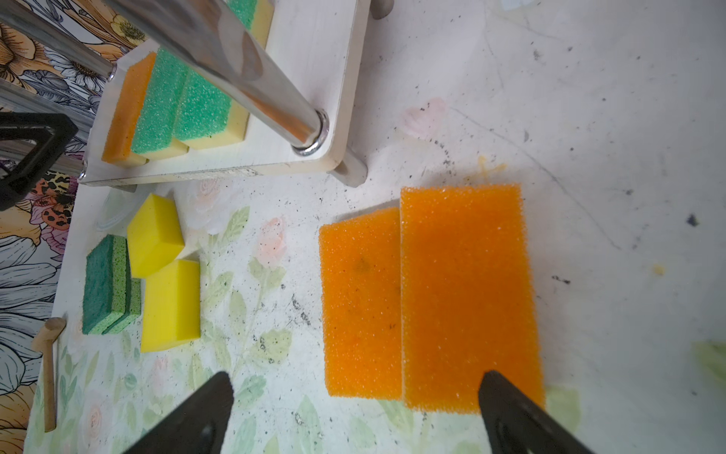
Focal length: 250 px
**Question:** With zero at the image's left edge, would a horizontal ruler reading at the orange sponge at (467, 306) exceed one at the yellow sponge at (170, 327)?
**Answer:** yes

**Question:** If a zoomed-in crop is centered on the orange sponge at (467, 306) and I want it on the yellow sponge at (170, 327) instead, which way do I slide the crop, left or right?
**Answer:** left

**Question:** Using a camera frame where z increases straight out from the lens, is the z value of the dark green sponge at (107, 268) larger than that of the orange sponge at (467, 306)?
**Answer:** yes

**Question:** For a person standing where the camera is and facing the same way, which hand, left or right, is nearer to the dark green sponge at (107, 268)?
**Answer:** left

**Question:** With depth measured from the camera, does `depth(the orange sponge at (467, 306)) < depth(the yellow sponge at (170, 327))` hold?
**Answer:** yes

